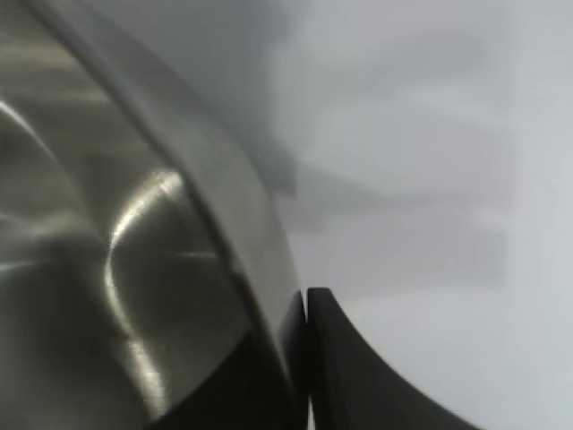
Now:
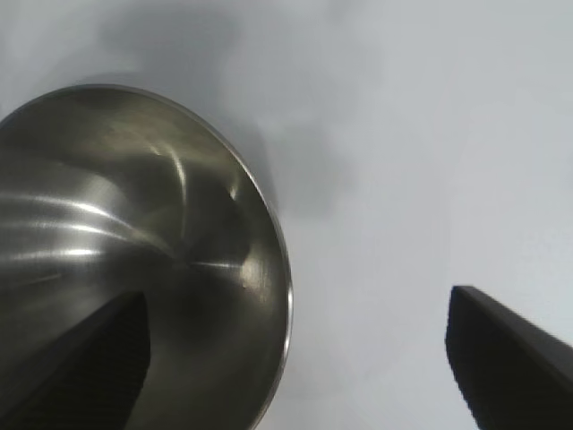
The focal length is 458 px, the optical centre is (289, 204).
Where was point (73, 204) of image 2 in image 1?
out of view
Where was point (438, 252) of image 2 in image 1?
[393, 31]
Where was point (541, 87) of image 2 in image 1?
out of view
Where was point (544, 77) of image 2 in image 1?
out of view
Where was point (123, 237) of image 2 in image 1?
out of view
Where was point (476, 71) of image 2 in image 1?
out of view
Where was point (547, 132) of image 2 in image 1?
out of view
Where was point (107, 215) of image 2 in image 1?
out of view
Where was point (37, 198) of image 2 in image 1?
out of view
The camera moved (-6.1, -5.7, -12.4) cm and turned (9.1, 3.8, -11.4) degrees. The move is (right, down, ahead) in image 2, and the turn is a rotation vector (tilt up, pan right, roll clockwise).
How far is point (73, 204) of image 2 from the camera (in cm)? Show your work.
In image 1: out of view, so can't triangulate
Estimated depth ≈ 29.1 cm
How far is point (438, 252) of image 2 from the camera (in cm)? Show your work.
In image 1: (393, 31)
Lens distortion: small
With the camera's turn undone = (393, 31) rotated by (-9.1, -3.8, 11.4) degrees = (381, 131)
Shift in y = 131 - 252 = -121 px
Pixels from centre = 131 - 204 = -73 px
Depth = (focal length · move down - pixels from centre · move ahead) / shift = (458 · (-5.7) - (-73) · (-12.4)) / (-121) = (-2610.6 - 905.2) / (-121) = -3515.8 / (-121) = 29.1 cm
